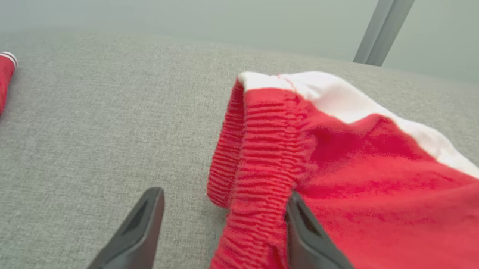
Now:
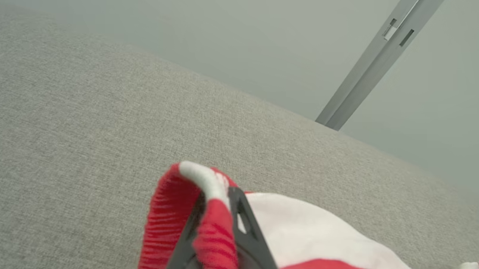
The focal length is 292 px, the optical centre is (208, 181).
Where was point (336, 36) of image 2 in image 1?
out of view
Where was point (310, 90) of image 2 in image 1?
[338, 37]
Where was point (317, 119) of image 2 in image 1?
[351, 65]
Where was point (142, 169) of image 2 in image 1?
[182, 123]
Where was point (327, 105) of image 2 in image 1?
[360, 48]
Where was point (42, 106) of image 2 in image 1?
[91, 92]
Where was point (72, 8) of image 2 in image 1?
[96, 21]
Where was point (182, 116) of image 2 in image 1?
[209, 77]
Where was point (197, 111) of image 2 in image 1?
[222, 71]
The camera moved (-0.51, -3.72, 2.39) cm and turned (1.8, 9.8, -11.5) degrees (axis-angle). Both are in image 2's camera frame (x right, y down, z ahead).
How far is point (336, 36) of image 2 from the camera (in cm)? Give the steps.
In image 1: out of view, so can't triangulate
Depth by eye ~ 58.7 cm
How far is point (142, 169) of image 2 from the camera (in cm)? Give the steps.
In image 1: (182, 123)
Lens distortion: small
Without the rotation = (182, 123) rotated by (-1.8, -9.8, 11.5) degrees = (143, 122)
Disparity in y = 122 - 169 = -47 px
Pixels from centre = 122 - 181 = -59 px
Depth = (focal length * move down - pixels from centre * move ahead) / disparity = (292 * (-3.72) - (-59) * 2.39) / (-47) = (-1086.24 - (-141.01)) / (-47) = -945.23 / (-47) = 20.1 cm
